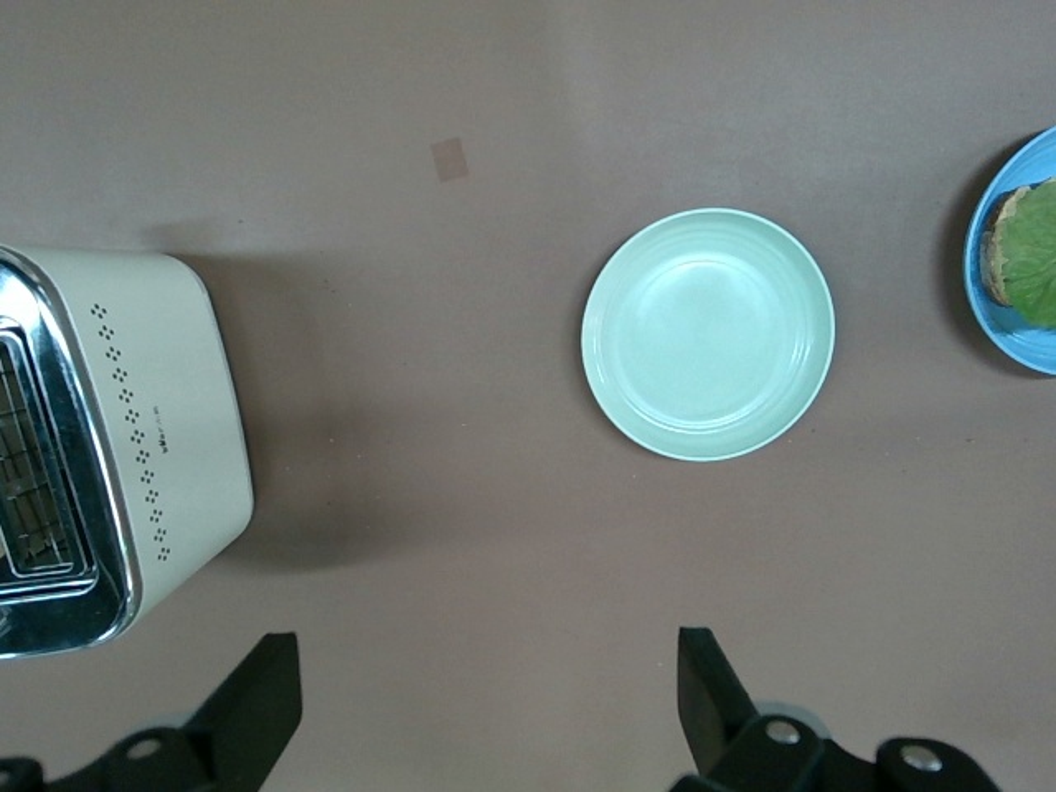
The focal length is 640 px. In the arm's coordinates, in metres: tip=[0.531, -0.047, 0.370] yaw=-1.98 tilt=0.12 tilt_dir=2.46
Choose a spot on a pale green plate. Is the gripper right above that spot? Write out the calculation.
Pale green plate: pixel (710, 322)
Going straight down, the gripper lands at: (535, 384)
Gap right in the image ≈ 0.143 m
Gap up in the image ≈ 0.050 m
Image right, in the arm's axes = (cos(yaw), sin(yaw)) = (cos(-1.98), sin(-1.98)) = (-0.398, -0.917)
Image up, in the arm's axes = (-sin(yaw), cos(yaw)) = (0.917, -0.398)
Move = gap right · image right + gap up · image up = 0.143 · (-0.398, -0.917) + 0.050 · (0.917, -0.398) = (-0.011, -0.151) m
New position = tip + move = (0.531, -0.047) + (-0.011, -0.151) = (0.520, -0.198) m
Distance to move = √((-0.011)² + (-0.151)²) = 0.151 m
Lined up (within 0.02 m)? 0.151 ≥ 0.02, so no
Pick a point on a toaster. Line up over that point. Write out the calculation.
Toaster: pixel (126, 487)
Going straight down, the gripper lands at: (535, 384)
Gap right in the image ≈ -0.243 m
Gap up in the image ≈ -0.028 m
Image right, in the arm's axes = (cos(yaw), sin(yaw)) = (cos(-1.98), sin(-1.98)) = (-0.398, -0.917)
Image up, in the arm's axes = (-sin(yaw), cos(yaw)) = (0.917, -0.398)
Move = gap right · image right + gap up · image up = -0.243 · (-0.398, -0.917) + (-0.028) · (0.917, -0.398) = (0.071, 0.234) m
New position = tip + move = (0.531, -0.047) + (0.071, 0.234) = (0.602, 0.187) m
Distance to move = √(0.071² + 0.234²) = 0.245 m
Lined up already (within 0.02 m)? 0.245 ≥ 0.02, so no
